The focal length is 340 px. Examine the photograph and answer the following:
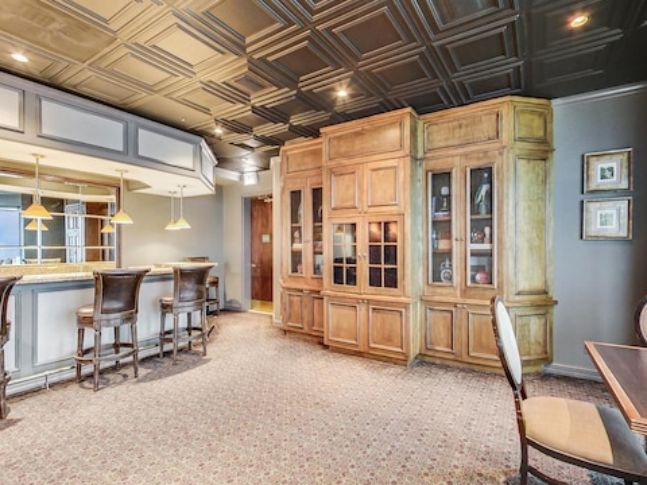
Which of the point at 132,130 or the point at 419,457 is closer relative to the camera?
the point at 419,457

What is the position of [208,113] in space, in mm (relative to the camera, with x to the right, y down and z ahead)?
(-1339, -1509, 4105)

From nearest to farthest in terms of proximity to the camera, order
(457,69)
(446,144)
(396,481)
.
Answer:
(396,481) → (457,69) → (446,144)

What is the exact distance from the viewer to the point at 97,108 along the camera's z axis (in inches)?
150

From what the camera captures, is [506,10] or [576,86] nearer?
[506,10]

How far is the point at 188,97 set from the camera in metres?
3.70

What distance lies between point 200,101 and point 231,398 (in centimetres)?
304

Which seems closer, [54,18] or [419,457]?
[419,457]

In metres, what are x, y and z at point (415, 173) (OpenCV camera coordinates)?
(1.08, -0.80, 3.90)

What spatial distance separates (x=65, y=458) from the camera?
2202 millimetres

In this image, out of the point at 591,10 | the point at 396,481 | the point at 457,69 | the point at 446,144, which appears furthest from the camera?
the point at 446,144

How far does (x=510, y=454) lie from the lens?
2.08 meters

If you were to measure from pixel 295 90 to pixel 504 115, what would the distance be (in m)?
2.14

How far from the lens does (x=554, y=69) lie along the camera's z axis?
2.97 meters

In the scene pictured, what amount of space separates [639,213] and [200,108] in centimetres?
466

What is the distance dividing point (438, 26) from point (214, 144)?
149 inches

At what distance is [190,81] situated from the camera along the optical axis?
3.34m

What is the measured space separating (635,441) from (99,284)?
3.91 metres

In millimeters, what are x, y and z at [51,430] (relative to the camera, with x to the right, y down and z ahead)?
(-1964, 1371, 2547)

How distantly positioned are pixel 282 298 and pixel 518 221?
336 cm

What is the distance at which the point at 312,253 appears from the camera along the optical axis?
4.92 metres

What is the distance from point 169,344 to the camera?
4.58 meters

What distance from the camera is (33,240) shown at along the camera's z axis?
5569 millimetres
